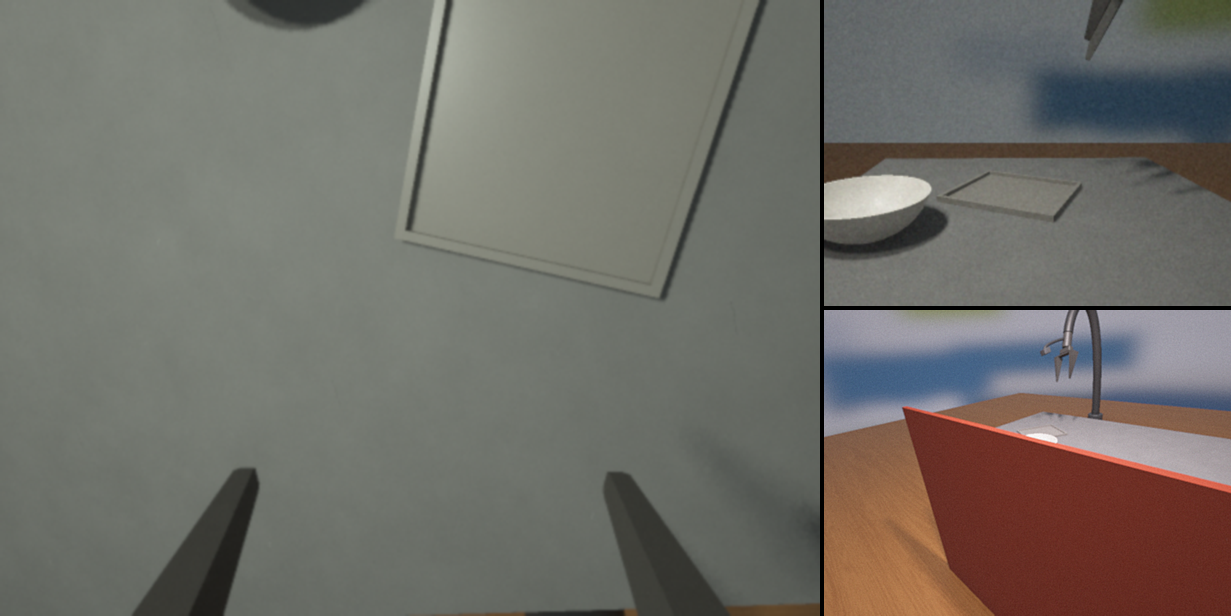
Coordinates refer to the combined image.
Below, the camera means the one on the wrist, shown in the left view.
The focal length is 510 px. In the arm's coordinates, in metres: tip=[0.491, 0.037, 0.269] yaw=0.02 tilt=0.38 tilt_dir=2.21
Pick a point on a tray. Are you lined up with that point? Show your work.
Tray: pixel (569, 130)
Going straight down, the gripper lands at: (508, 286)
Gap right in the image ~ 0.035 m
Gap up in the image ~ 0.105 m
Image right, in the arm's axes = (cos(yaw), sin(yaw)) = (cos(0.02), sin(0.02)) = (1.000, 0.020)
Image up, in the arm's axes = (-sin(yaw), cos(yaw)) = (-0.020, 1.000)
Move = gap right * image right + gap up * image up = 0.035 * (1.000, 0.020) + 0.105 * (-0.020, 1.000) = (0.033, 0.106) m
Target = tip + move = (0.491, 0.037) + (0.033, 0.106) = (0.524, 0.143) m
Length of the move = sqrt(0.033**2 + 0.106**2) = 0.111 m
Lined up (within 0.02 m)? 0.111 >= 0.02, so no
